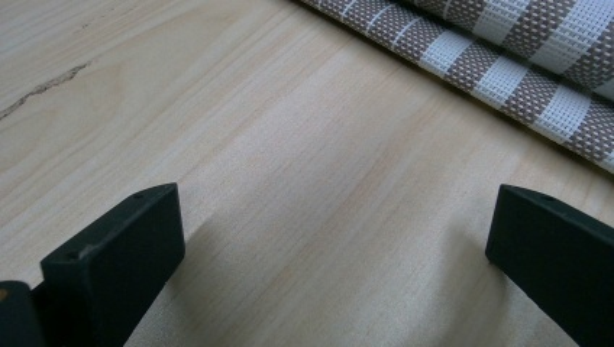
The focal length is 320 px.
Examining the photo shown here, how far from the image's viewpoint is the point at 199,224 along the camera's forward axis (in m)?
0.102

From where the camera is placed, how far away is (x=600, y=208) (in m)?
0.104

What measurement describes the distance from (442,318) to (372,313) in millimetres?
20

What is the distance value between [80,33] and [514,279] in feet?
0.618

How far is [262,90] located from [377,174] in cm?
5.6

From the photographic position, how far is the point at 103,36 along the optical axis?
0.456ft

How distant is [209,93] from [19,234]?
0.078 meters

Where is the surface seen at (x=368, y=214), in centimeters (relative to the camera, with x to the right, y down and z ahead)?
(2.0, 1.3, 10.3)

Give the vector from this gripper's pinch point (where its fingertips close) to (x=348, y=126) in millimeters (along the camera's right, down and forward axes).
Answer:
(6, -25, 5)

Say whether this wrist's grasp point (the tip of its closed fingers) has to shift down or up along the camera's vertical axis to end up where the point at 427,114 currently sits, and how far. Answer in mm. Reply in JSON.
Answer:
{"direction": "up", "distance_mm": 30}

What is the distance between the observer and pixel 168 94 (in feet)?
0.409

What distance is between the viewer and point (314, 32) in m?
0.140

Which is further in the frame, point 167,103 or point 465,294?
point 167,103

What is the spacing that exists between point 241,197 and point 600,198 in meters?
0.121

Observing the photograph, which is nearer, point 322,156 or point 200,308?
point 200,308

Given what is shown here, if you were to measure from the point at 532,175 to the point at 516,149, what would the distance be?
0.036 feet

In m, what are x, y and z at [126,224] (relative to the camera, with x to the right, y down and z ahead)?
(-0.036, 0.010, 0.063)

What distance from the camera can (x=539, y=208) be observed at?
0.227ft

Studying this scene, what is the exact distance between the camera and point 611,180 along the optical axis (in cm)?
10.8

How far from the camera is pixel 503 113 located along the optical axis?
4.53 inches

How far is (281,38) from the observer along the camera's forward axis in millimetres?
139

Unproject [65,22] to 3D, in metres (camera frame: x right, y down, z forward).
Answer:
(-0.111, -0.070, 0.143)

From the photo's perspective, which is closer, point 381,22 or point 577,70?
point 577,70

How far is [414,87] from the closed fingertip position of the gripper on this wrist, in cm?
5.6

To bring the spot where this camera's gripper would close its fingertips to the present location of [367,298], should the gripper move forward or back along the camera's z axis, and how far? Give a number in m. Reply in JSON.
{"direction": "back", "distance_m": 0.021}
